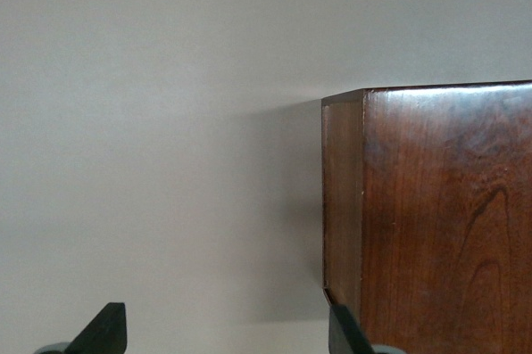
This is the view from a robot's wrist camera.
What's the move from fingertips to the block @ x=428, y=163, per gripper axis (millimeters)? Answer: Approximately 209 mm to the right, 74 mm up and 227 mm forward.
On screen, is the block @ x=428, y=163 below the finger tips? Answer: No.
